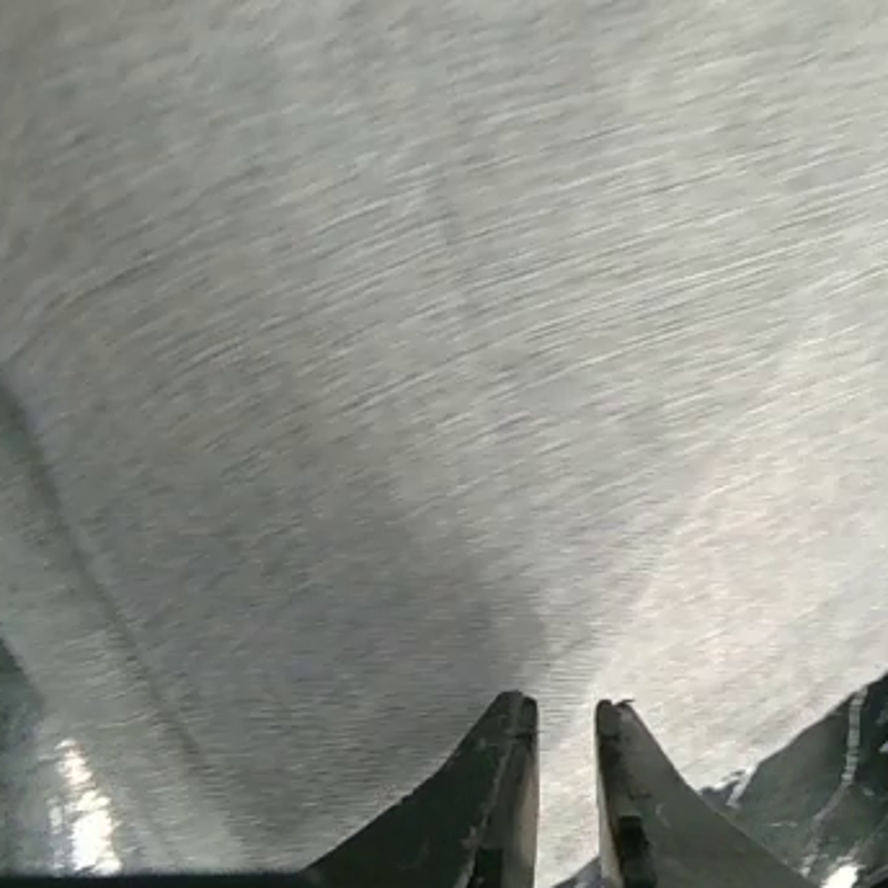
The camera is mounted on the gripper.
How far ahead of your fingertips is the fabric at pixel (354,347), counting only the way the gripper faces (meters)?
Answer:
0.025 meters.
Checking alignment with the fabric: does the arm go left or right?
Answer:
Left.
